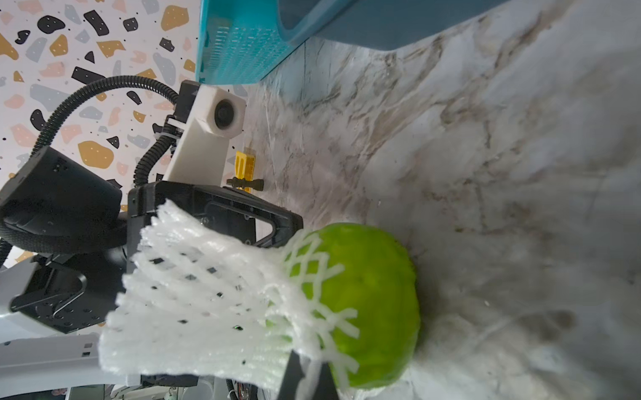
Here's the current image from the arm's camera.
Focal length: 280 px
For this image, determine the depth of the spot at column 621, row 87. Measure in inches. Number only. 3.2
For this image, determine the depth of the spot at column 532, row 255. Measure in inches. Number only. 3.9
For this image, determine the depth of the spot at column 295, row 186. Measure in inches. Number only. 11.9
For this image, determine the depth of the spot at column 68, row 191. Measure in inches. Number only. 7.3
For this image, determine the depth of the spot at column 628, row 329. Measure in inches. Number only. 3.0
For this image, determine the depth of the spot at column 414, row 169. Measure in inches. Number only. 5.9
